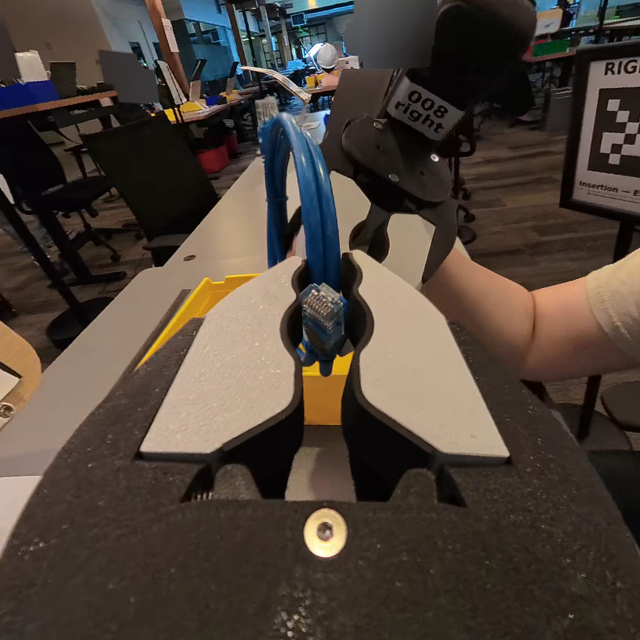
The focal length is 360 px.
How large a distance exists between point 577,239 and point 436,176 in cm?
221.8

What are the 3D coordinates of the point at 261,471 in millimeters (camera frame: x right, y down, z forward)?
(-12, 30, 76)

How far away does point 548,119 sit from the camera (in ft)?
11.45

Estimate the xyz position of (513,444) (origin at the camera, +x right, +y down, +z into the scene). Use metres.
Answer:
(0.036, 0.022, 0.067)

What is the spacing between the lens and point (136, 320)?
2.330 feet

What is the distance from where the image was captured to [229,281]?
1.857ft

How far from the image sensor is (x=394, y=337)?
0.294ft

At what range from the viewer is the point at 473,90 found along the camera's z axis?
0.548 ft

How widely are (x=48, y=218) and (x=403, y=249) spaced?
2.81m

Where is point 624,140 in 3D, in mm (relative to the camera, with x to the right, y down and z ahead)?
(551, -326, 594)

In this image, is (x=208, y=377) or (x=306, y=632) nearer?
(x=306, y=632)

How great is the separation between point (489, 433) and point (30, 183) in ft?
10.55

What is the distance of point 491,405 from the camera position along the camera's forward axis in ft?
0.24

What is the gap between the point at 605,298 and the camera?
33.4 centimetres

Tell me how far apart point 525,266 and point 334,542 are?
6.823ft

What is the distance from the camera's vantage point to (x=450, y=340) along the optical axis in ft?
0.29

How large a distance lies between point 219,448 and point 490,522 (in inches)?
1.77

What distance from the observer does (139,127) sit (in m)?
1.39

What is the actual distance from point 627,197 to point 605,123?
0.14m

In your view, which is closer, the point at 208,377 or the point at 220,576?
the point at 220,576

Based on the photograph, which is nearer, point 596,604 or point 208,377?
point 596,604
